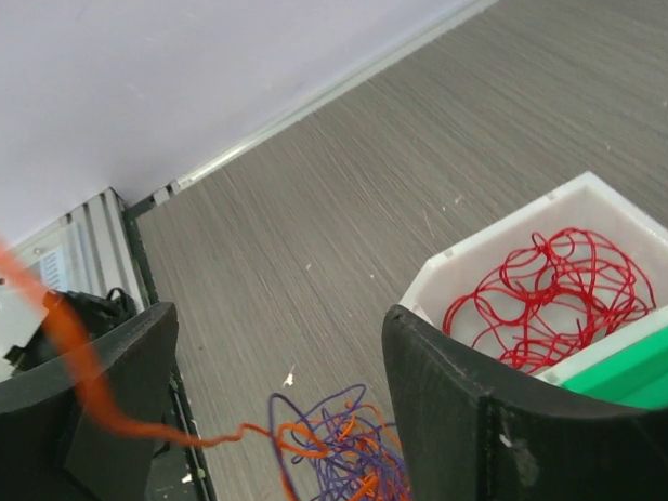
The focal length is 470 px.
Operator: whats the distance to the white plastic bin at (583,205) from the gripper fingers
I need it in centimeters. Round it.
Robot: Roughly 31 cm.
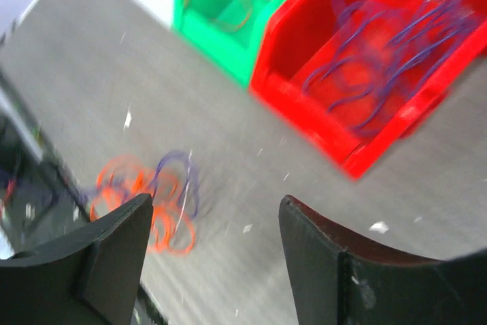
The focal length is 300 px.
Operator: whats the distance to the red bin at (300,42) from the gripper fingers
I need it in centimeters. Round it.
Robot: Roughly 17 cm.
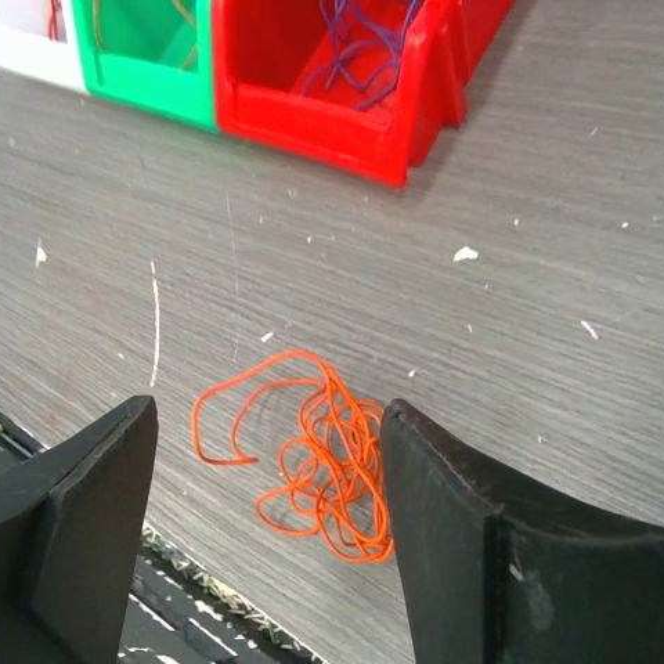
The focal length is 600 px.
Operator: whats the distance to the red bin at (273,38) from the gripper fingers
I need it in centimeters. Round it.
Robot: Roughly 26 cm.
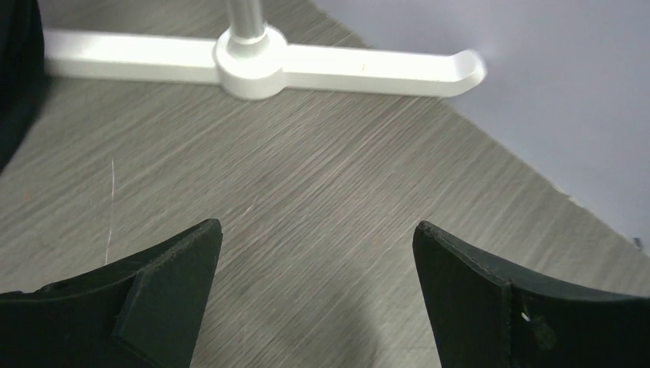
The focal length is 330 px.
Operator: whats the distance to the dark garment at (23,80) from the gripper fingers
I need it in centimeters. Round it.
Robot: Roughly 23 cm.
